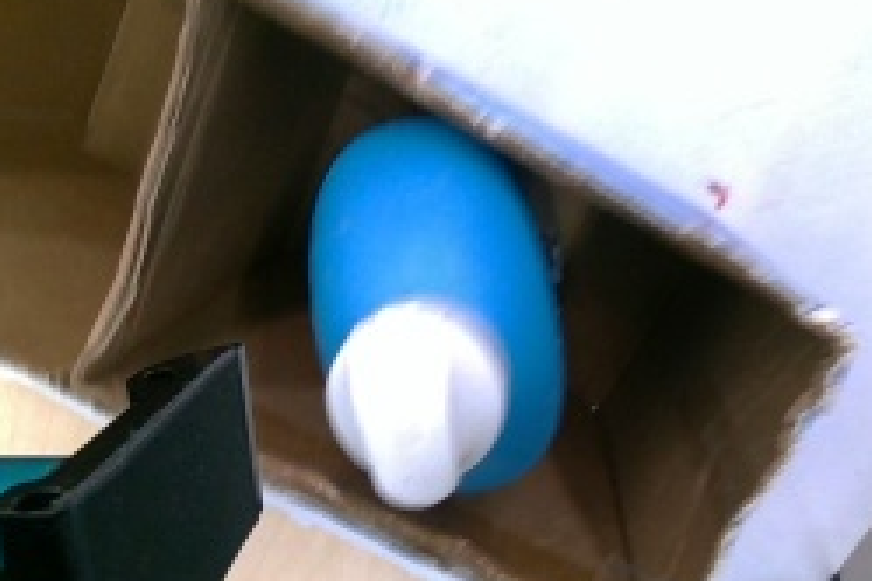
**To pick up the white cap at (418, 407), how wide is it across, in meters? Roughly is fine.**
0.03

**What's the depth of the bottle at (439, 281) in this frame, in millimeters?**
148

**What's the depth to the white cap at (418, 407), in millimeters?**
130

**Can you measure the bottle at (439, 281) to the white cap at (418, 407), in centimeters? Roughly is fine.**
3

